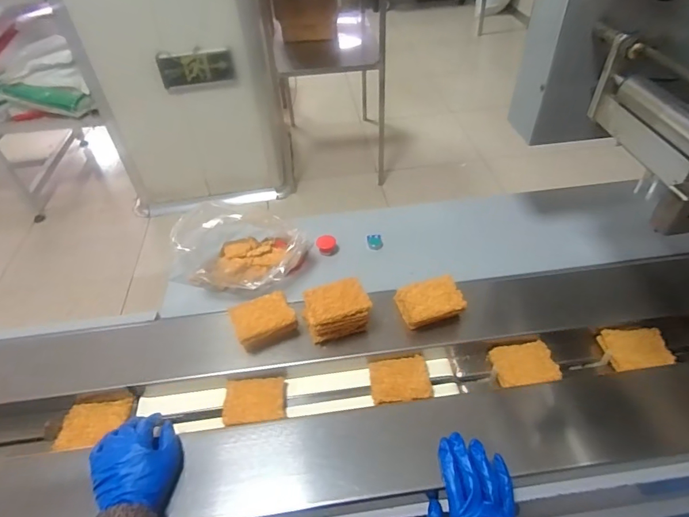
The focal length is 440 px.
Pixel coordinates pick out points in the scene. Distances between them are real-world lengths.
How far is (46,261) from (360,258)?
178.0 centimetres

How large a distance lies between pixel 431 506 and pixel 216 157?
1.92 metres

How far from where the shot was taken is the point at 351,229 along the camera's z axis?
0.94 meters

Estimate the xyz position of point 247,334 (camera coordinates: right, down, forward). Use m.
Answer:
(-0.145, 0.113, 0.656)

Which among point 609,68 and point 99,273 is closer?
point 609,68

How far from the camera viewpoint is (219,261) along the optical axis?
0.84 m

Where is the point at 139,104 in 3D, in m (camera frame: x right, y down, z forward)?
(-0.887, -0.664, 1.903)

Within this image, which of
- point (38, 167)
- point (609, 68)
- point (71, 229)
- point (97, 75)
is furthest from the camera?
point (38, 167)

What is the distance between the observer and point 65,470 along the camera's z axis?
2.066 feet

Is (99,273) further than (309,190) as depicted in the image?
No

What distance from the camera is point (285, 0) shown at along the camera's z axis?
218.6cm

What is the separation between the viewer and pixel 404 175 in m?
2.47

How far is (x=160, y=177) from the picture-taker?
7.026 feet

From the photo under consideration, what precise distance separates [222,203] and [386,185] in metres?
0.88

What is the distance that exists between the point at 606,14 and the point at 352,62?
5.836 feet

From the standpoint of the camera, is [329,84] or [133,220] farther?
[329,84]

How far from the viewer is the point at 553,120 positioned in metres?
0.73

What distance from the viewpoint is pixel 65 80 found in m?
1.95

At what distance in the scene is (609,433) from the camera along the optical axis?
846 millimetres

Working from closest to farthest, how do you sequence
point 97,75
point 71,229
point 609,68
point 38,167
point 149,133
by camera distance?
point 609,68, point 97,75, point 149,133, point 71,229, point 38,167

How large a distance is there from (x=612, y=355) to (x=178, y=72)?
72.88 inches

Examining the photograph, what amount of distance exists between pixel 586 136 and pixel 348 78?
2.25 metres

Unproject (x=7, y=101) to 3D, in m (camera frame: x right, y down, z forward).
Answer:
(-1.511, -0.703, 1.978)
